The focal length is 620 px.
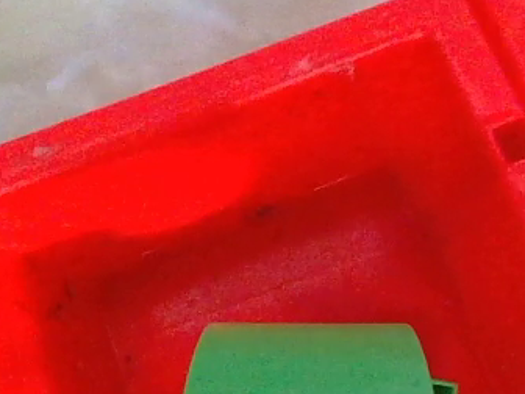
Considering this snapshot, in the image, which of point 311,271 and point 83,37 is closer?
point 311,271

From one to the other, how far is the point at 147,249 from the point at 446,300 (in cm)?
8.8

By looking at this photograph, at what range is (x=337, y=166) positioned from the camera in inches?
6.58

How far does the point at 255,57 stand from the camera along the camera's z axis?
0.12m

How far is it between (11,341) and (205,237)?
0.228 ft

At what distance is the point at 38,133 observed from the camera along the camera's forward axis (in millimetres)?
118

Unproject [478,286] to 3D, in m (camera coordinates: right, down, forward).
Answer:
(0.053, 0.022, 0.145)

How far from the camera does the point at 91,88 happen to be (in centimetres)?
20.8

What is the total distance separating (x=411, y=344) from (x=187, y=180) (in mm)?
71

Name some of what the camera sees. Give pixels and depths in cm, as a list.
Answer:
- red containers (187, 103): 11.7 cm

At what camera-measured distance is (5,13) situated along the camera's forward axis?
0.22m

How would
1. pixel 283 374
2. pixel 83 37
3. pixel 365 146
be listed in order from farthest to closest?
pixel 83 37 > pixel 365 146 > pixel 283 374

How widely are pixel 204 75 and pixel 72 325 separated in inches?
3.17

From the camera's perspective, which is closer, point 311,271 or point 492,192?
point 492,192

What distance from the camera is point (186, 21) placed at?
0.21 meters

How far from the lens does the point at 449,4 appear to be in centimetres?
11.6

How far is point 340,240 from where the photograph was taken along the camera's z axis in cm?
18.3

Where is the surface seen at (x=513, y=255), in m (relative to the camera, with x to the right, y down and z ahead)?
(0.049, 0.011, 0.116)
